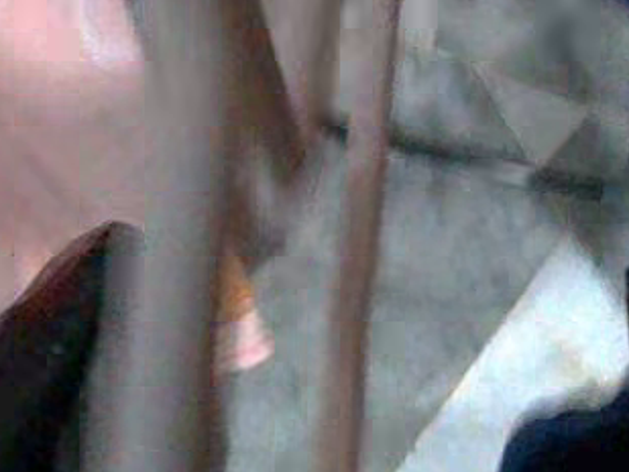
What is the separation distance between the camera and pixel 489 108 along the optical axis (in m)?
0.827

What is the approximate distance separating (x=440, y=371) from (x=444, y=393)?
0.020 meters

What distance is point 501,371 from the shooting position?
74.1 cm

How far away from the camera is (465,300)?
0.761m

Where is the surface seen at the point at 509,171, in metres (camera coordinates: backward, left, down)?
(-0.799, -0.192, -0.063)

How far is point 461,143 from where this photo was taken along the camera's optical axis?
81.4 cm

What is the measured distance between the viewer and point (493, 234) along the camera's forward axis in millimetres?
778

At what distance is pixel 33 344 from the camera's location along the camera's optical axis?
7.1 cm

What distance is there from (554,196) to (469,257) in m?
0.105

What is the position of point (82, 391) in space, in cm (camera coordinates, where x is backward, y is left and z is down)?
(-6.9, 1.9, 1.3)

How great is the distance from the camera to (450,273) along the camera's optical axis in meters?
0.768

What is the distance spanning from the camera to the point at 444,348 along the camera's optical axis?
749 mm

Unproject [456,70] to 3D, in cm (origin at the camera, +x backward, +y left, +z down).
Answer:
(-84.1, -14.8, -17.1)

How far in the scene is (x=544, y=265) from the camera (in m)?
0.768
